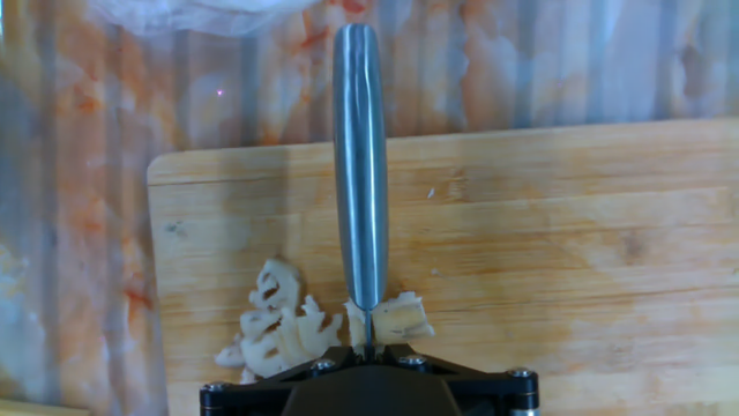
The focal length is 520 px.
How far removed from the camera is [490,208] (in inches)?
11.46

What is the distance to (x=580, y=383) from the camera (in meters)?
0.30

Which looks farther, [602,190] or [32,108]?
[32,108]

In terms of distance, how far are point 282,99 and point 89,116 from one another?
4.55 inches

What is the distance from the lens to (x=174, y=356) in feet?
0.99

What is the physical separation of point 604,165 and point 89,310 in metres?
0.31

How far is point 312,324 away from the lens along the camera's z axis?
289 mm

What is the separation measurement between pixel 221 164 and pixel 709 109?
28.1 cm

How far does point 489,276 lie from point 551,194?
57mm

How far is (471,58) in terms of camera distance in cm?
30.3

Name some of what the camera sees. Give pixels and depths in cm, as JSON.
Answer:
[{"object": "small chunk", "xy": [403, 312], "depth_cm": 29.2}]

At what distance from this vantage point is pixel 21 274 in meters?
0.32

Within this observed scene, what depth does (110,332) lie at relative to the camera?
1.046 feet

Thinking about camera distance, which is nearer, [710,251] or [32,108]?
[710,251]

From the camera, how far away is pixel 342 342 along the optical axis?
0.964ft

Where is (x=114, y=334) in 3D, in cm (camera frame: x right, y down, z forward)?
(-15.8, 7.2, 31.9)

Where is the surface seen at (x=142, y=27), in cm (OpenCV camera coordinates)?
(-12.8, -10.4, 28.9)
